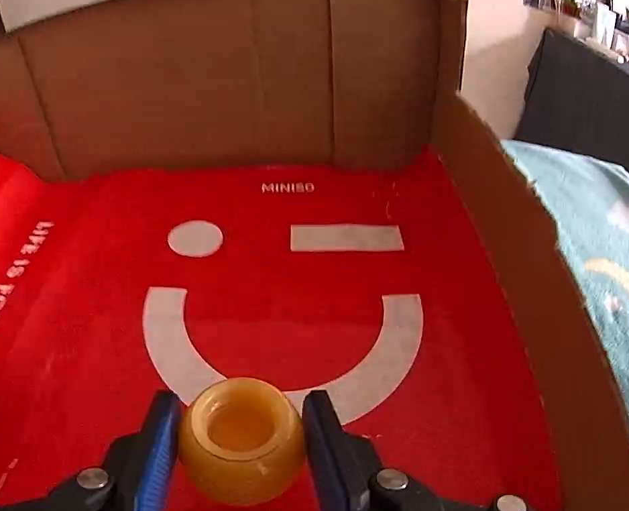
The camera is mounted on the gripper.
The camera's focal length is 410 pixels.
So how far away from us is the surface at [454, 66] in this picture? Answer in m. Answer: ~0.219 m
So how far away from us is the surface at [516, 117] in this picture? Answer in m. Answer: ~1.336 m
So how far away from us is the surface at [26, 75] in this picture? Answer in m. Answer: ~0.222 m
So how far away from us is the surface at [393, 177] in this picture? Answer in m. Answer: ~0.284 m
So how far away from us is the surface at [554, 269] in this picture? Answer in m. Answer: ~0.127 m
